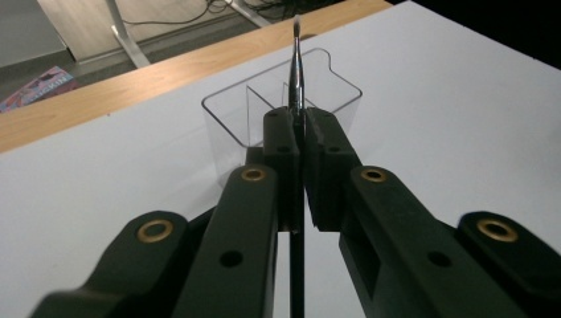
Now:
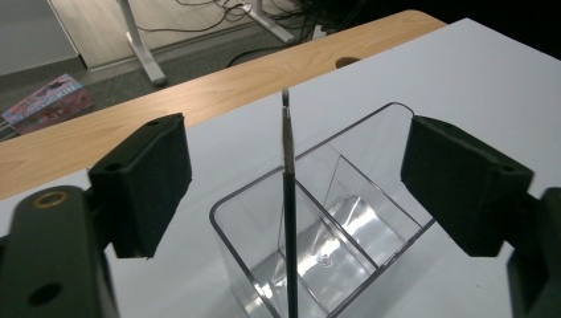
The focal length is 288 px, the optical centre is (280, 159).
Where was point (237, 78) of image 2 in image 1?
[219, 52]
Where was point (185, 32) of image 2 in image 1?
[170, 24]
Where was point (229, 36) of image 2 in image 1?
[212, 27]
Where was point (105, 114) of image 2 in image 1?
[114, 81]
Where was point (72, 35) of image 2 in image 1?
[57, 29]
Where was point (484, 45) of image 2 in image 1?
[420, 22]
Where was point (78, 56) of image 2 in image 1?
[66, 49]
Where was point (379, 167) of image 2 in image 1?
[317, 99]
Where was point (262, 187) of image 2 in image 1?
[233, 91]
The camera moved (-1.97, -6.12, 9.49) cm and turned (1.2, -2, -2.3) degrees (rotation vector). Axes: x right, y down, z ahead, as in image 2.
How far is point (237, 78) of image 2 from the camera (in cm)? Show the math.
Same point in image 1: (219, 52)
Lens distortion: small
Corrected for the turn = (219, 52) rotated by (-1.2, 2, 2.3) degrees = (234, 57)
Parallax in y = 57 - 78 = -21 px
Pixels from centre = 57 - 159 = -102 px
Depth = (focal length * move down - pixels from centre * move ahead) / parallax = (288 * (-6.12) - (-102) * 9.49) / (-21) = (-1762.56 - (-967.98)) / (-21) = -794.58 / (-21) = 37.8 cm
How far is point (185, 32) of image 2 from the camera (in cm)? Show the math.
Same point in image 1: (170, 24)
Lens distortion: small
Corrected for the turn = (170, 24) rotated by (-1.2, 2, 2.3) degrees = (188, 29)
Parallax in x = 188 - 185 = 3 px, too small to triangulate
Estimated depth ≈ 168.9 cm
